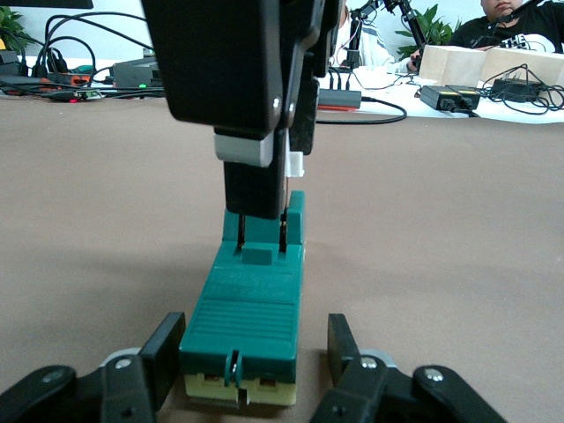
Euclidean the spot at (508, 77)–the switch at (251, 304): 92.4 centimetres.
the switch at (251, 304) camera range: 14.2 centimetres.
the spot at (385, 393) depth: 10.3 centimetres.
